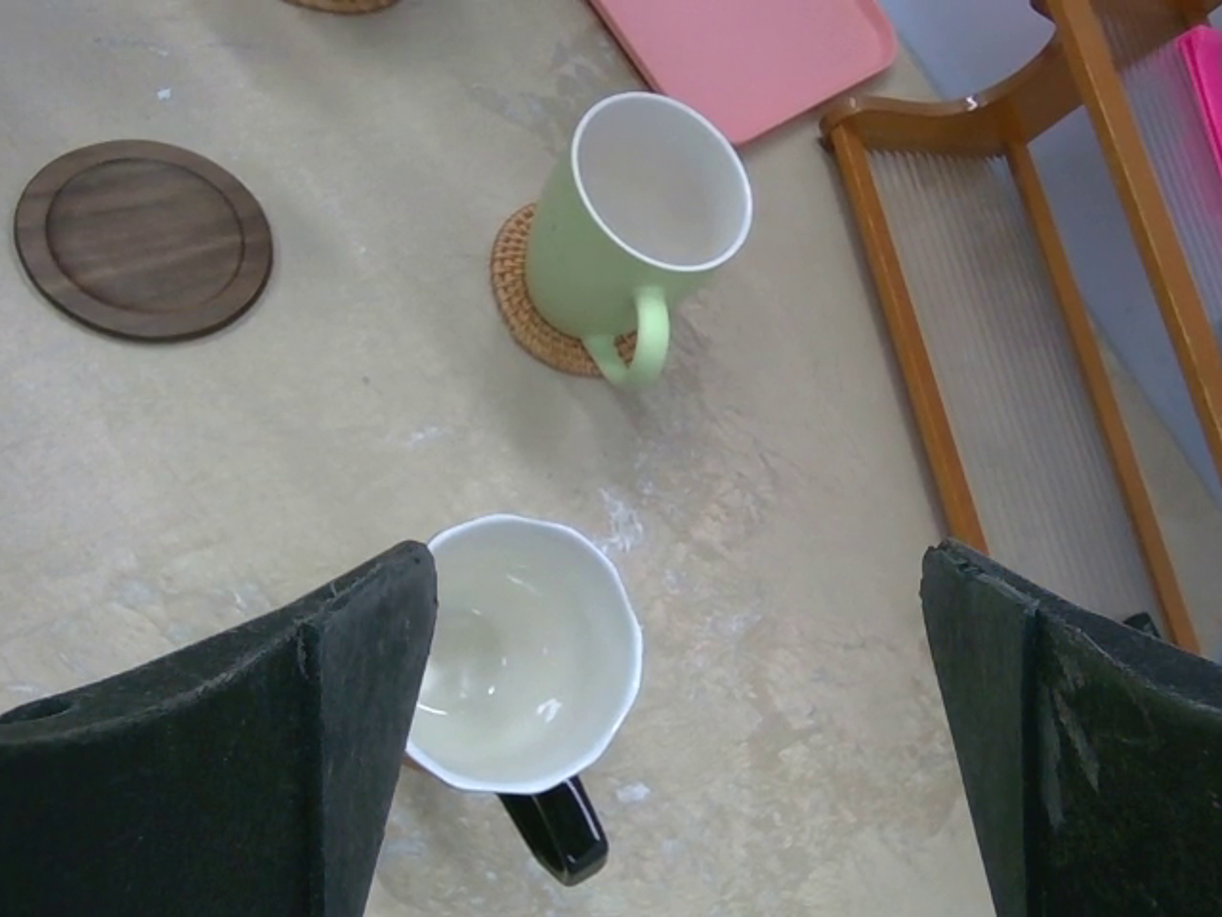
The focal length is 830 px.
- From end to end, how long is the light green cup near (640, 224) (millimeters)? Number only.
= 112
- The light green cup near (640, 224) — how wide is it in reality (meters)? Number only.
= 0.075
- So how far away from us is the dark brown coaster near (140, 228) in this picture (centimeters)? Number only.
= 33.9
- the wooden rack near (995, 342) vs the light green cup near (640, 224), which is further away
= wooden rack
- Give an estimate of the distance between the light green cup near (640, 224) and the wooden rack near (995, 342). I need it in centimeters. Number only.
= 29.1
